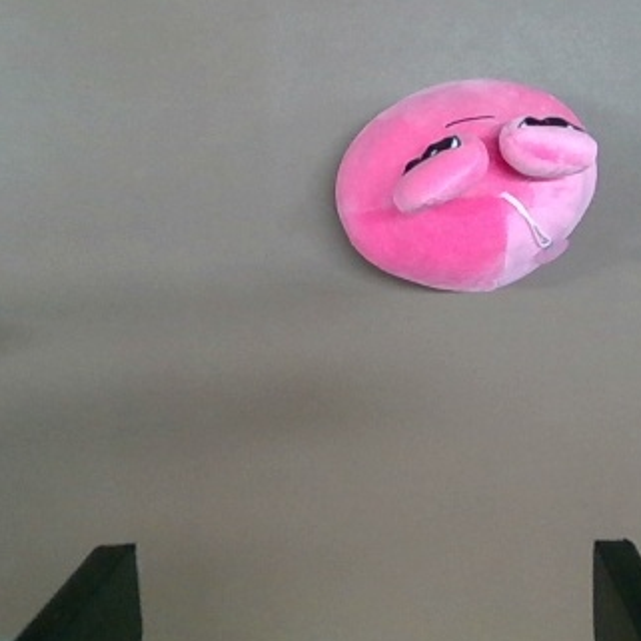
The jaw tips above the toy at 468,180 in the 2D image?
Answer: Nope.
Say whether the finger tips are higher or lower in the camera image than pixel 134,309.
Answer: The finger tips are lower in the camera image.
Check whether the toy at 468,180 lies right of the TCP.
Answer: Yep
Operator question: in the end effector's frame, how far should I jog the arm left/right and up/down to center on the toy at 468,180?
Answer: The gripper should go 46 millimetres right and 79 millimetres up.
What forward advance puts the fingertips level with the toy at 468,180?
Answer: About 346 millimetres, forward only.
